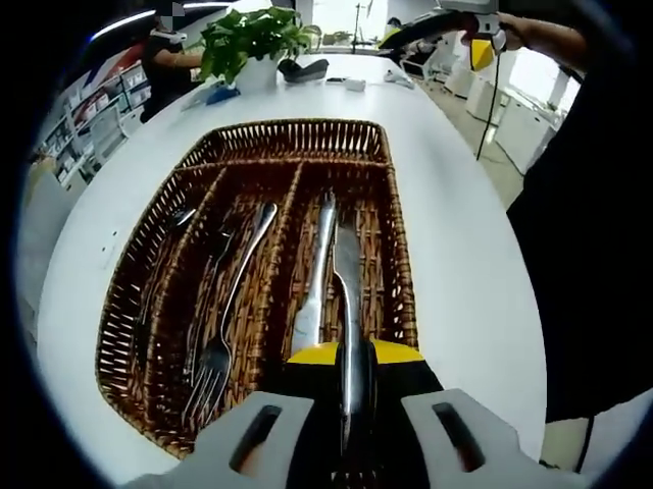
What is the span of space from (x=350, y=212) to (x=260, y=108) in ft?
1.31

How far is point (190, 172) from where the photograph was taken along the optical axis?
7.39 inches

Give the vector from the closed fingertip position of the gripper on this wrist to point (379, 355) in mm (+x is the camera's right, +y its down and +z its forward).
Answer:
(17, -3, -35)

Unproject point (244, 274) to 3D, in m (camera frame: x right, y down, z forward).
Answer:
(-0.088, 0.020, 0.169)

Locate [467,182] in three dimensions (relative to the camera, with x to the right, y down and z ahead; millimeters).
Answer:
(175, -99, 267)

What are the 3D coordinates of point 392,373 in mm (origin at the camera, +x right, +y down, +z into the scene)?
(17, 47, 73)

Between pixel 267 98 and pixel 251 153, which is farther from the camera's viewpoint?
pixel 267 98

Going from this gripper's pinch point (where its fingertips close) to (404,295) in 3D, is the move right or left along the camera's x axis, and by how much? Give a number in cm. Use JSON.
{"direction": "right", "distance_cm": 3.6}

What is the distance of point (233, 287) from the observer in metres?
0.16

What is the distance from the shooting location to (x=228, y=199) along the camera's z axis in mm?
197

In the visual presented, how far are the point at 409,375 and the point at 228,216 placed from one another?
21.2 centimetres

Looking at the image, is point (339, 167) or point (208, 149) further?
point (208, 149)

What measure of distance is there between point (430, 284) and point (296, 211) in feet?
0.43

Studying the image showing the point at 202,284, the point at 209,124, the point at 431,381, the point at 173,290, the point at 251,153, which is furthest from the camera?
the point at 209,124

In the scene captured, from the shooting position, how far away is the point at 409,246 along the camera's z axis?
0.654ft

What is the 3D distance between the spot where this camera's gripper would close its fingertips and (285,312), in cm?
5.1

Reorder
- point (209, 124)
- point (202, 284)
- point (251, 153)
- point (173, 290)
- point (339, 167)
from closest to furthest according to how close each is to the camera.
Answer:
point (173, 290) → point (202, 284) → point (339, 167) → point (251, 153) → point (209, 124)

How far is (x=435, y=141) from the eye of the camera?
0.33 m

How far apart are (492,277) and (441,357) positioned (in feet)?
0.34

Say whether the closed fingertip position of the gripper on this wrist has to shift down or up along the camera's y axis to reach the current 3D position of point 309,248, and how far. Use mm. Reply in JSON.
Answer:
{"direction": "up", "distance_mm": 53}

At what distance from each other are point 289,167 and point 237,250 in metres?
0.09

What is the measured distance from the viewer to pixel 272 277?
0.13 meters

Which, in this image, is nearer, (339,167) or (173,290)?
(173,290)

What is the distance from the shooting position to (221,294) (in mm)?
156

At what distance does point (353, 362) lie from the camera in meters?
0.10

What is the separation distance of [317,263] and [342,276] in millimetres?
31

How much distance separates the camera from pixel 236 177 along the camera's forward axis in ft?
0.65
